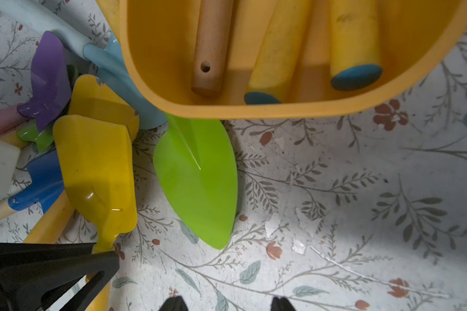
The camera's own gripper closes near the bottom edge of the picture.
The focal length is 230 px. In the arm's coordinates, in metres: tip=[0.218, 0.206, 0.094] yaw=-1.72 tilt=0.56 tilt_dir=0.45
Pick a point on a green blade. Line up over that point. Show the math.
Green blade: pixel (194, 163)
Going straight down, the gripper lands at: (267, 248)
Error right in the image: about -0.061 m
Error up in the image: about 0.063 m
Image right, in the arm's axes = (cos(yaw), sin(yaw)) = (cos(-1.72), sin(-1.72)) = (-0.149, -0.989)
Image up, in the arm's axes = (-sin(yaw), cos(yaw)) = (0.989, -0.149)
Move = error right * image right + error up * image up = -0.061 * (-0.149, -0.989) + 0.063 * (0.989, -0.149) = (0.071, 0.051) m
Goal = tip + move = (0.218, 0.206) + (0.071, 0.051) = (0.289, 0.257) m
Distance to move = sqrt(0.071^2 + 0.051^2) = 0.087 m
Lined up before moving (within 0.02 m)? 0.087 >= 0.02, so no
